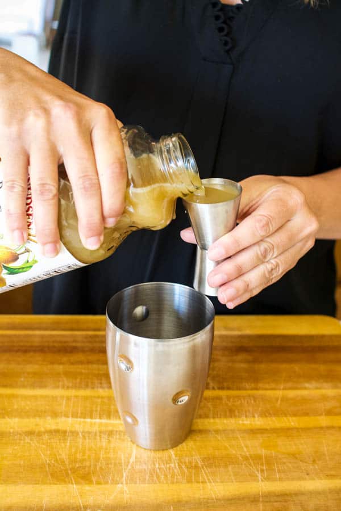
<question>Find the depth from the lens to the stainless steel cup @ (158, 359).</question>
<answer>0.606 m</answer>
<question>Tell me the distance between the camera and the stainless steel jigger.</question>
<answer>0.616 m</answer>
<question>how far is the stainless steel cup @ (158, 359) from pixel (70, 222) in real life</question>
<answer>0.126 m</answer>
